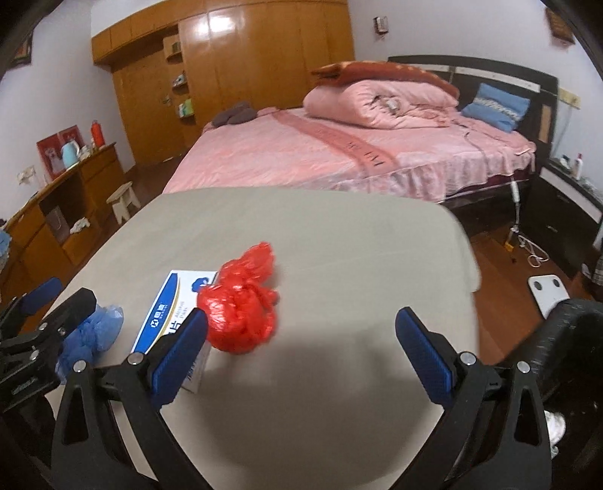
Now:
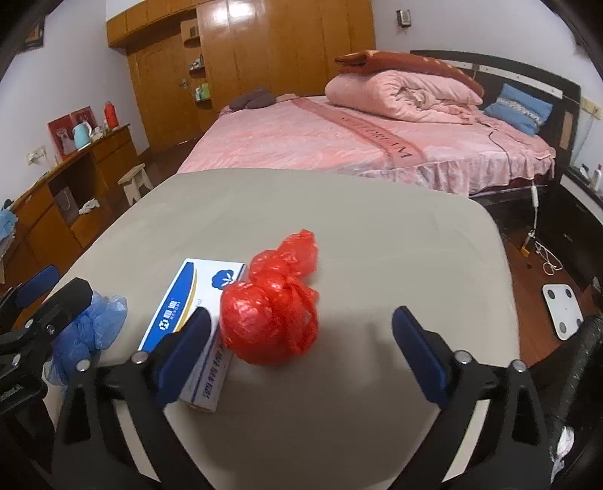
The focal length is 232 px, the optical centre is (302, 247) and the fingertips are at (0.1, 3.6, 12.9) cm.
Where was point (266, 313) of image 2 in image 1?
[230, 308]
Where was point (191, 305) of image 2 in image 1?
[175, 307]
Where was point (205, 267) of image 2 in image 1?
[187, 276]
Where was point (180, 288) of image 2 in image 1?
[166, 294]
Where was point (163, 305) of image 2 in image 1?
[153, 308]
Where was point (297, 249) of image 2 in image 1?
[255, 257]
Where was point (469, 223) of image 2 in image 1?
[425, 225]
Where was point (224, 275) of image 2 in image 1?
[201, 282]
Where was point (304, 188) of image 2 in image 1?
[273, 204]
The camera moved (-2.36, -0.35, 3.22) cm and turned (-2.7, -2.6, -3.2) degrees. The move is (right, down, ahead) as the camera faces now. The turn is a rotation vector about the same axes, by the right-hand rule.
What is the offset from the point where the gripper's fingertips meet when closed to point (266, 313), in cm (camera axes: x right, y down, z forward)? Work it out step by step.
Match in image 1: (230, 308)
Lens distortion: too large to triangulate
Depth ≈ 11.3 cm
Right of the camera ≈ -1.8 cm
Down from the camera ≈ 3.4 cm
From the fingertips = (right, down, depth) - fingertips = (-1.8, 3.4, 11.3) - (0.1, 3.6, 12.9) = (-1.9, -0.2, -1.6) cm
Would the fingertips close on that exact spot? yes
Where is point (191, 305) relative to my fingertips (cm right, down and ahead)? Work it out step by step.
Match in image 1: (175, 307)
Lens distortion: large, but it mostly cancels out here
Corrected for the turn = (175, 307) rotated by (2.7, 2.6, 3.2) degrees = (187, 288)
Disparity in y = 288 - 305 = -17 px
Pixels from centre = 288 - 247 = 41 px
Depth = (focal length · move down - pixels from centre · move ahead) / disparity = (232 · (-0.35) - 41 · 3.22) / (-17) = (-81.2 - 132.02) / (-17) = -213.22 / (-17) = 12.5 cm
Right of the camera ≈ -6.7 cm
Down from the camera ≈ 3.6 cm
From the fingertips = (right, down, depth) - fingertips = (-6.7, 3.6, 12.5) - (0.1, 3.6, 12.9) = (-6.8, 0.0, -0.4) cm
Would the fingertips close on that exact spot? no
